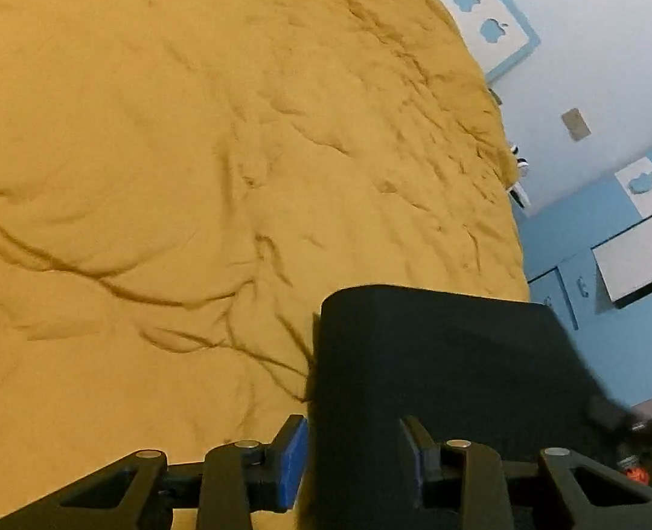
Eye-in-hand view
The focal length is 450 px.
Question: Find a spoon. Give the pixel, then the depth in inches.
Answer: Spoon not found

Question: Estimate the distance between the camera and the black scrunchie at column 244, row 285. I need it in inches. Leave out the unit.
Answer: No black scrunchie visible

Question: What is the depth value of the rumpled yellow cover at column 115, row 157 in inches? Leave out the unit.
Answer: 11.7

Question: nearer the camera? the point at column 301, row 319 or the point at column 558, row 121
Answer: point at column 301, row 319

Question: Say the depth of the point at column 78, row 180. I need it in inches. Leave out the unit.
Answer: 10.5

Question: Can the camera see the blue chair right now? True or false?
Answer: False

